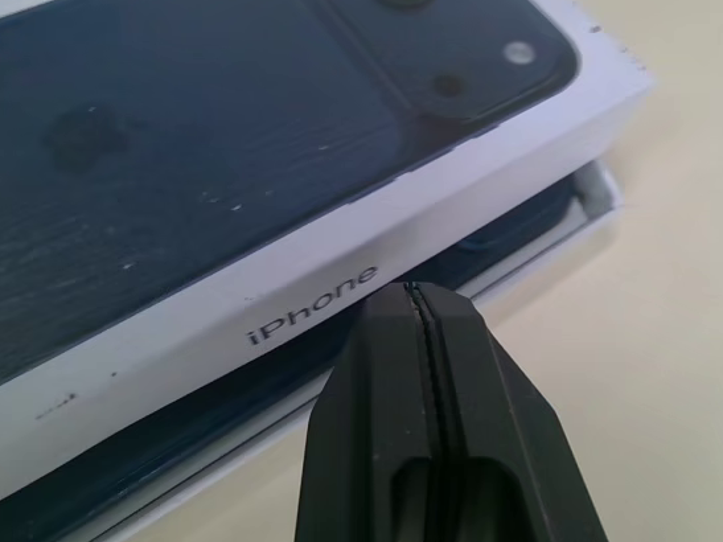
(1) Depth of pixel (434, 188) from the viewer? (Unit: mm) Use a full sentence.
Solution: The picture puts pixel (434, 188) at a depth of 101 millimeters.
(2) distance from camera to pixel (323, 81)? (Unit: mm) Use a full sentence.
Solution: From where the picture was taken, pixel (323, 81) is about 108 millimeters away.
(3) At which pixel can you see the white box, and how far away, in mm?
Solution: (599, 208), 150 millimeters
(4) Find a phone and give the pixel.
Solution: (504, 235)
